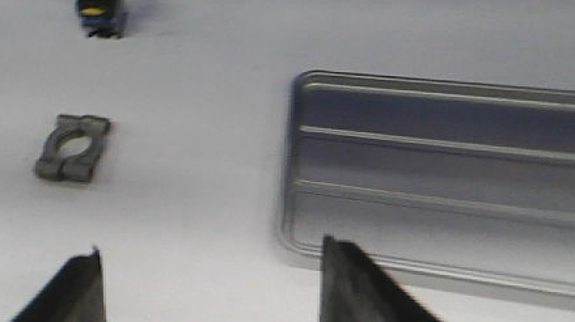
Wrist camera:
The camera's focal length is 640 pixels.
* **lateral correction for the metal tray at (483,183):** Right
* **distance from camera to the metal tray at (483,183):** 414 millimeters
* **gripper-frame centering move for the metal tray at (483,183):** 177 millimeters to the right; 112 millimeters down
